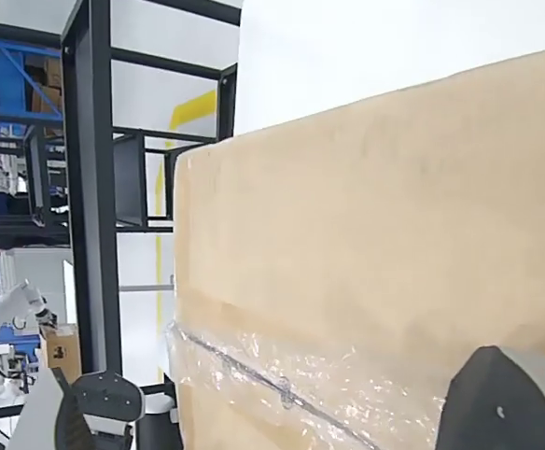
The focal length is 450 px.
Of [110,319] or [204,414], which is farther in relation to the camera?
[110,319]

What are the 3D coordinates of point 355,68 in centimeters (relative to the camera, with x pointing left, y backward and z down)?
(-7.1, -41.3, -13.2)

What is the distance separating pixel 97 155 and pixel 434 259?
25.71 inches

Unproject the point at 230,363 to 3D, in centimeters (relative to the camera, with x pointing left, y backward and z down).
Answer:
(2.6, -25.6, 8.1)

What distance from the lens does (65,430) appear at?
8.9 cm

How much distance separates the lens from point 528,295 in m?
0.10

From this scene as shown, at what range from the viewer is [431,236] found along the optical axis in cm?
12.2

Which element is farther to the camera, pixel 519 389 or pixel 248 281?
pixel 248 281

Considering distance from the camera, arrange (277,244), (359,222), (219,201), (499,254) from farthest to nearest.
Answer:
1. (219,201)
2. (277,244)
3. (359,222)
4. (499,254)

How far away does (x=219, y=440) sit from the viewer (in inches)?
10.97

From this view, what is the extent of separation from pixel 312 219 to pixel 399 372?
0.223ft

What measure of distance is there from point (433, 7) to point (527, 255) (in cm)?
28.9

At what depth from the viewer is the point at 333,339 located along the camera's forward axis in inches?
6.46

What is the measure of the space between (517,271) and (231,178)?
6.72 inches

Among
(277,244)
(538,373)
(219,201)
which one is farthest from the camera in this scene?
(219,201)

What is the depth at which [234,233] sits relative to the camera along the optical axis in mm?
245

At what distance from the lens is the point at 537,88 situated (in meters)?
0.10

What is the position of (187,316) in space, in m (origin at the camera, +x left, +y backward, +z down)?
(0.061, -0.317, 0.066)

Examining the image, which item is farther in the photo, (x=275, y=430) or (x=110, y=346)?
(x=110, y=346)

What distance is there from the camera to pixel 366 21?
1.319 ft

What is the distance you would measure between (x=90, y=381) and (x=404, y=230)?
0.32 m

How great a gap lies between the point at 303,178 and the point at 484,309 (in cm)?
9.3

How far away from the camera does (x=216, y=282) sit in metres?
0.27
